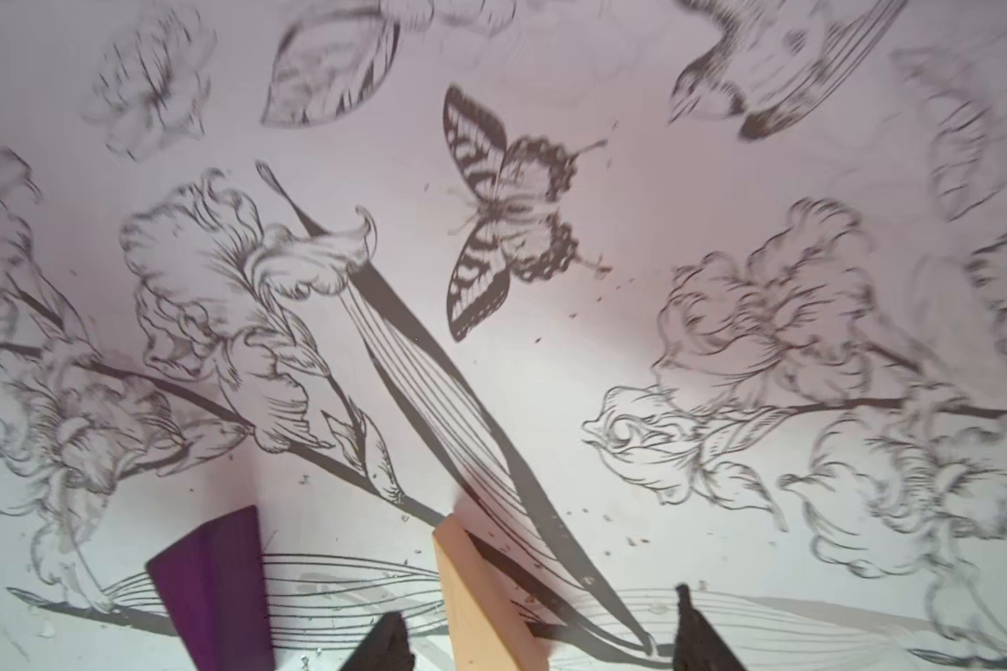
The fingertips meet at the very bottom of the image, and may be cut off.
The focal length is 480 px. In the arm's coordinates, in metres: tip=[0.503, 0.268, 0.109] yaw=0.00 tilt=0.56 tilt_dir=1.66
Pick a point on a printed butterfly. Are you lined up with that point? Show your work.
Printed butterfly: pixel (520, 242)
Spot straight below the gripper: (556, 530)
Error right in the picture ≈ -0.015 m
Error up in the picture ≈ 0.108 m
Picture right, in the arm's axes = (cos(yaw), sin(yaw)) = (cos(0.00), sin(0.00)) = (1.000, 0.000)
Picture up, in the arm's axes = (-sin(yaw), cos(yaw)) = (0.000, 1.000)
Move = error right × picture right + error up × picture up = -0.015 × (1.000, 0.000) + 0.108 × (0.000, 1.000) = (-0.015, 0.108) m
Target = tip + move = (0.503, 0.268) + (-0.015, 0.108) = (0.488, 0.376) m
Length of the move = √((-0.015)² + 0.108²) = 0.109 m
Lined up (within 0.02 m)? 0.109 ≥ 0.02, so no
